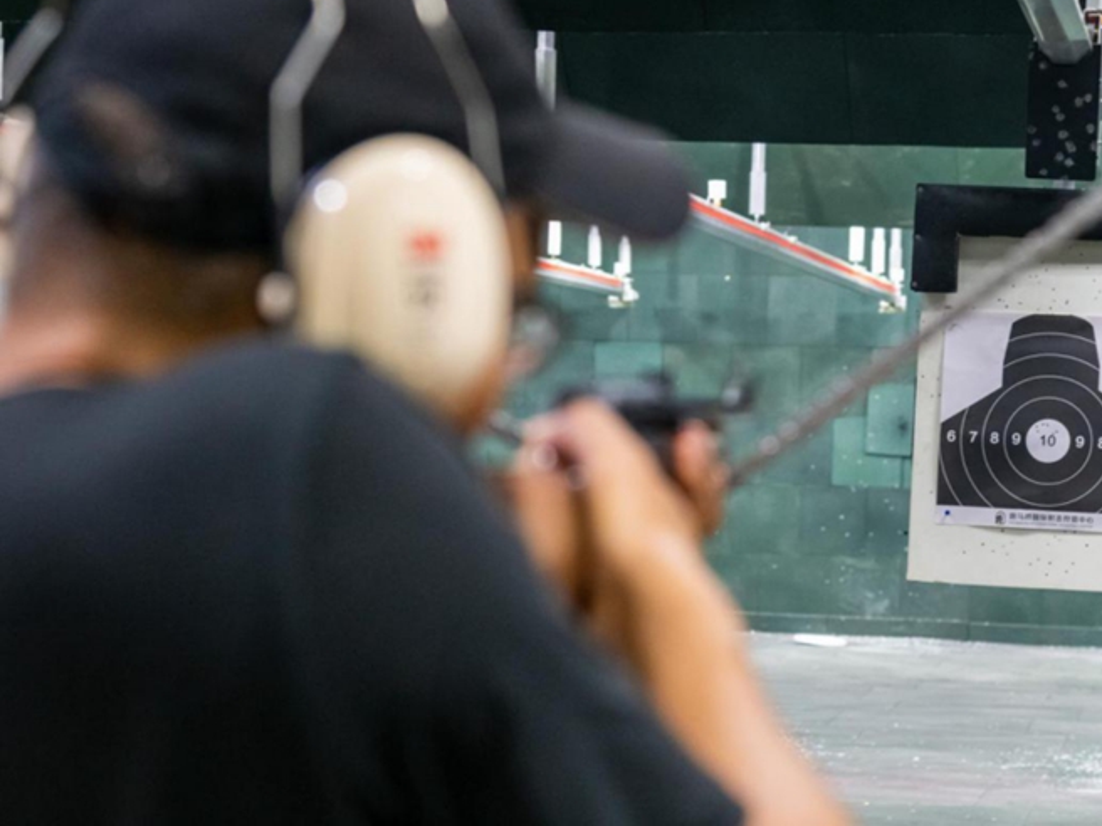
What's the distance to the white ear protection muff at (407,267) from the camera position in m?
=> 1.26 metres
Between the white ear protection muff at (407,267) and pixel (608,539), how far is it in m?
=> 0.13 metres
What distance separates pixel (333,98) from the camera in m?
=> 1.26 metres
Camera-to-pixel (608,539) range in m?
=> 1.29 metres
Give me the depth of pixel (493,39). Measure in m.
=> 1.28 metres
